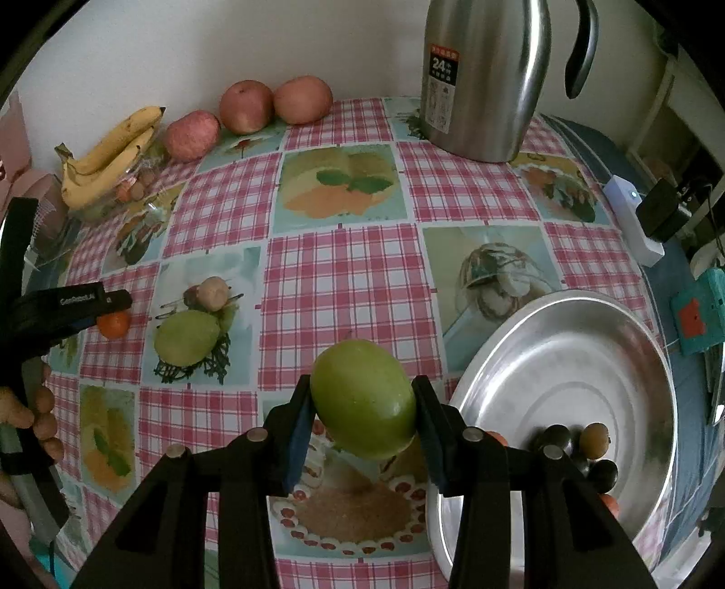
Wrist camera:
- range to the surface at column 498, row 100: 177 mm
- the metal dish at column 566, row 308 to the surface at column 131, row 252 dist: 412 mm
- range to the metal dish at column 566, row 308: 150 mm
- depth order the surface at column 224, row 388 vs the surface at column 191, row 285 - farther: The surface at column 191, row 285
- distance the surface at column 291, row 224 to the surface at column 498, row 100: 224 mm
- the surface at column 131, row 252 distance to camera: 230 mm
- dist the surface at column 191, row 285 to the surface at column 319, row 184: 146 mm
